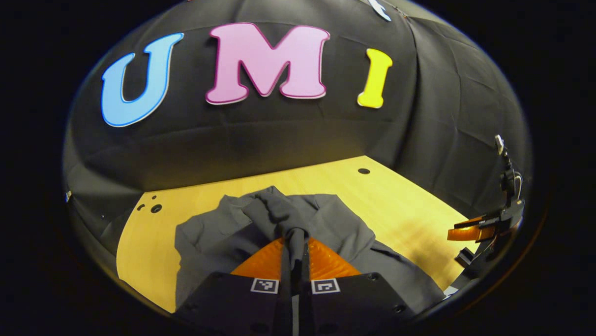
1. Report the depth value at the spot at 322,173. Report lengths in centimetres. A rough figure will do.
62
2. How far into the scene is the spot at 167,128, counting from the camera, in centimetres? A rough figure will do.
34
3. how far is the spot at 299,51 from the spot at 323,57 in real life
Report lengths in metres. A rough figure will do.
0.08
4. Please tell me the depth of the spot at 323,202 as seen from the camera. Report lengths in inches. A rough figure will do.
17
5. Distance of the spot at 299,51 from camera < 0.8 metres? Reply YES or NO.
YES
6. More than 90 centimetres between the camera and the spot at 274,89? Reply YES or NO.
NO
